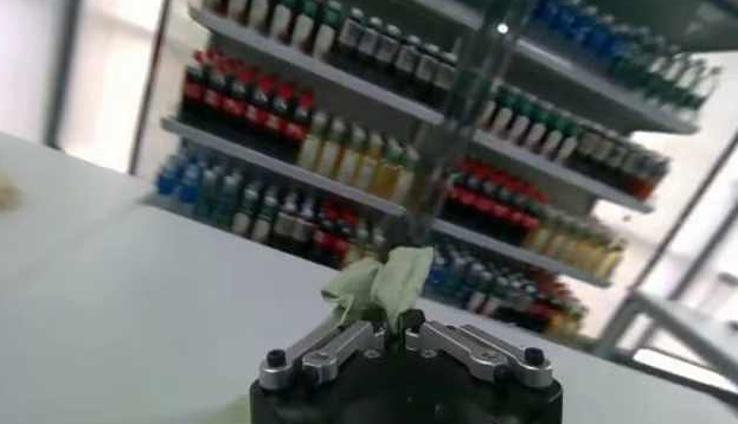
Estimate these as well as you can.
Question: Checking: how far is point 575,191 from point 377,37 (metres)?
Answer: 1.23

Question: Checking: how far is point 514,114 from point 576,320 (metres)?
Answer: 0.94

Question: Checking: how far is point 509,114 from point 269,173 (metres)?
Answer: 0.95

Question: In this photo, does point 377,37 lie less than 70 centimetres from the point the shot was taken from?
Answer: No.

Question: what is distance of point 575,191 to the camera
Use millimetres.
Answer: 1896

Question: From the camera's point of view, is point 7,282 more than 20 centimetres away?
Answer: Yes.

